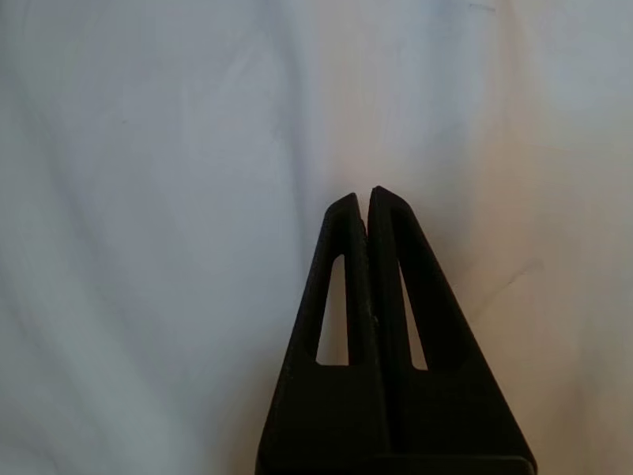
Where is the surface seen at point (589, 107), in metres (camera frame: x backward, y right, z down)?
(-0.148, 0.080, -0.038)

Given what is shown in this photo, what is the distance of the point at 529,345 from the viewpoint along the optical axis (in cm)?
14.1

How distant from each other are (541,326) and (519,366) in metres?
0.013

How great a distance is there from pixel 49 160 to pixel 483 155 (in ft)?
0.439

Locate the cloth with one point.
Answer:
[129, 177]

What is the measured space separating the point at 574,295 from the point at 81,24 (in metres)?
0.173

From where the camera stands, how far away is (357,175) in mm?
147

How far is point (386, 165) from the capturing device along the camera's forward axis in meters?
0.148

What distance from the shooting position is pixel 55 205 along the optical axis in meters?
0.162

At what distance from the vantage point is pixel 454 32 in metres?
0.148

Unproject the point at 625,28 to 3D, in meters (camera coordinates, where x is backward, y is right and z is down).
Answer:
(-0.149, 0.091, -0.062)

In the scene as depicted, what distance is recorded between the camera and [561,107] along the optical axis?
0.149 metres

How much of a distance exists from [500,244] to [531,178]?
0.022 m

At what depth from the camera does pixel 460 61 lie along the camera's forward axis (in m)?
0.149

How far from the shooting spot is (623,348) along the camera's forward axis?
0.139 meters
